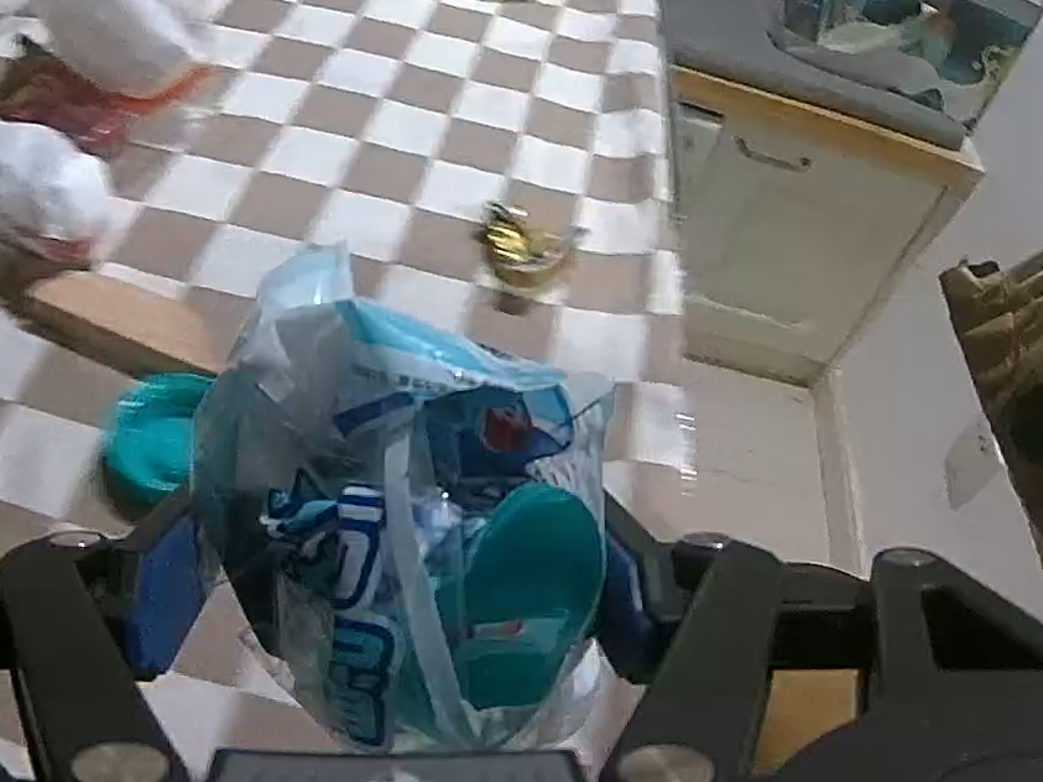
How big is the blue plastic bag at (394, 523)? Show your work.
Physical size: about 5.5 cm
Edge pixels: (305, 704), (483, 347)
Size in the image = sqrt((483 - 305)^2 + (704 - 347)^2) = 399 px
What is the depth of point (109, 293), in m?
0.35
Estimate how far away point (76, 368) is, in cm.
33.5
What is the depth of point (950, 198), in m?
1.08
